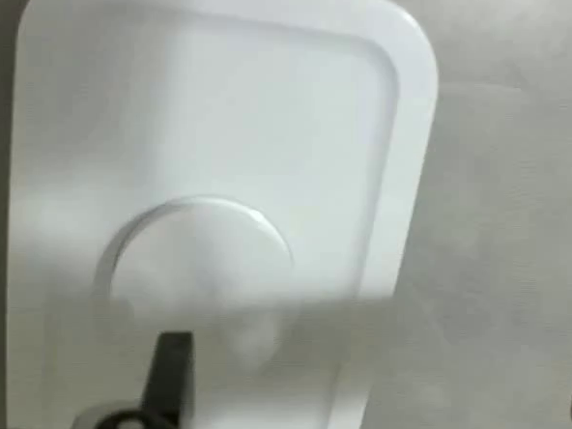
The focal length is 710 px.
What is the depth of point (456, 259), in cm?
23.8
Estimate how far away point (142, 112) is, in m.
0.182
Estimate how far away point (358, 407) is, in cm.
21.7
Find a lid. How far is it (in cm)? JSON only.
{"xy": [278, 112], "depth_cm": 18.4}
